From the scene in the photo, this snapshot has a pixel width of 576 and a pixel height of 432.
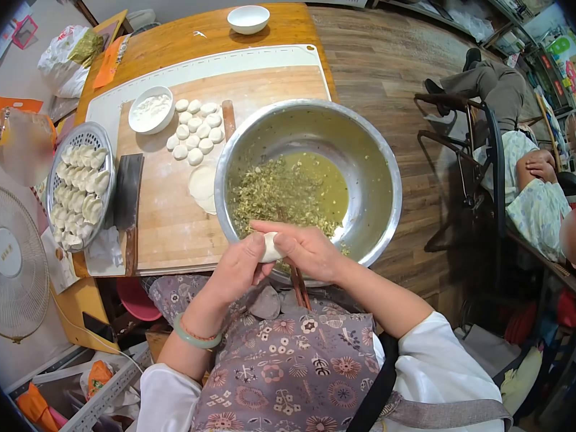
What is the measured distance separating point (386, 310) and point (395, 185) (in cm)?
24.0

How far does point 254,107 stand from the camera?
491 mm

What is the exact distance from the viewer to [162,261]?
1.502 ft

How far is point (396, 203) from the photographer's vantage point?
1.287ft

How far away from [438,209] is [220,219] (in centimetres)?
128.6

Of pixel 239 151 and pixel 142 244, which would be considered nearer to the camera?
pixel 239 151

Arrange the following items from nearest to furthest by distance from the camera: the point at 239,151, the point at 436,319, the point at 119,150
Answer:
the point at 436,319
the point at 239,151
the point at 119,150

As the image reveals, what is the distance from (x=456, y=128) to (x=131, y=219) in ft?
7.04

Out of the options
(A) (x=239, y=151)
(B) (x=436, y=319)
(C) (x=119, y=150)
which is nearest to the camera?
(B) (x=436, y=319)

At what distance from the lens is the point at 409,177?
111.8 centimetres

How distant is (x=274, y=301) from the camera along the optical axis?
0.30 meters

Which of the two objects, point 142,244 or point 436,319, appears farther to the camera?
point 142,244

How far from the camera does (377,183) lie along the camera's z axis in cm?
44.1

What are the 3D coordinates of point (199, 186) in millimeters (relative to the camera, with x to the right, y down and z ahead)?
(-202, -66, 474)

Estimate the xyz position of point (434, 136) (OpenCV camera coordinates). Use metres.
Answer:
(0.830, -0.449, 1.000)

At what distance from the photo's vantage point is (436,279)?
1093mm

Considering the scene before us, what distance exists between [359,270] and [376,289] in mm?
37

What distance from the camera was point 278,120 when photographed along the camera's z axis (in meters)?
0.41

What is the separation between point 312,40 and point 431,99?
3.067ft

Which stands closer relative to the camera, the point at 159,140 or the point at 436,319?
the point at 436,319

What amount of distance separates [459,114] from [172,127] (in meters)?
2.13

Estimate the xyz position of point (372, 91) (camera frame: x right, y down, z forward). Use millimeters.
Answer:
(511, -755, 1128)

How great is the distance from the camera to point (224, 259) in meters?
0.26
